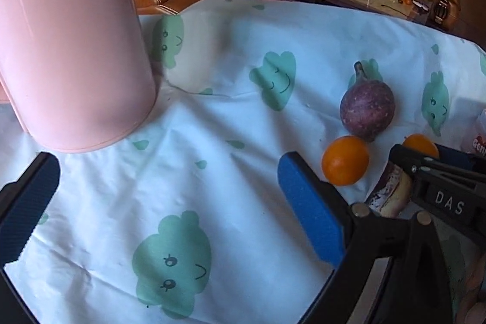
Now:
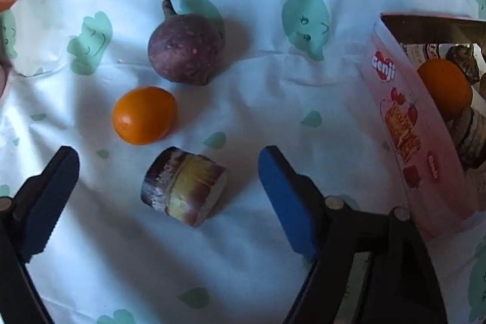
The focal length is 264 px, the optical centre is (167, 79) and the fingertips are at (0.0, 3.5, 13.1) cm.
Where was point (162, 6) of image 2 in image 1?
[354, 66]
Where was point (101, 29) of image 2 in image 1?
[284, 68]
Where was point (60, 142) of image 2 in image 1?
[275, 175]
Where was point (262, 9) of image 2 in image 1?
[411, 87]
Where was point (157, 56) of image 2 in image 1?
[359, 111]
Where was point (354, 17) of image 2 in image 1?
[461, 105]
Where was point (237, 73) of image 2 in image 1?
[393, 137]
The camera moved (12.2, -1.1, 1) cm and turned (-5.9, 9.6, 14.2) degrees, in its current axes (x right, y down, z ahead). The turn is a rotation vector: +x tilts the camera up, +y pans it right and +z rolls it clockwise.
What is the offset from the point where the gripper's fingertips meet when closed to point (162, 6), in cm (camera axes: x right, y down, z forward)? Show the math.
Match in image 1: (354, 66)
Lens distortion: too large to triangulate
Estimated depth ≈ 19.2 cm
Right of the camera ≈ -0.4 cm
Down from the camera ≈ -5.5 cm
From the fingertips = (right, down, depth) - fingertips = (-0.4, -5.5, 19.2) - (0.0, 3.5, 13.1) = (-0.4, -9.0, 6.1) cm
Would the fingertips close on that exact spot? no
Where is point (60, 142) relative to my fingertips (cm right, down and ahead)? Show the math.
Match in image 1: (275, 175)
Lens distortion: too large to triangulate
Estimated depth ≈ 16.1 cm
Right of the camera ≈ -7.1 cm
Down from the camera ≈ 4.2 cm
From the fingertips = (right, down, depth) - fingertips = (-7.1, 4.2, 16.1) - (0.0, 3.5, 13.1) = (-7.1, 0.7, 3.0) cm
Would the fingertips close on that exact spot? no
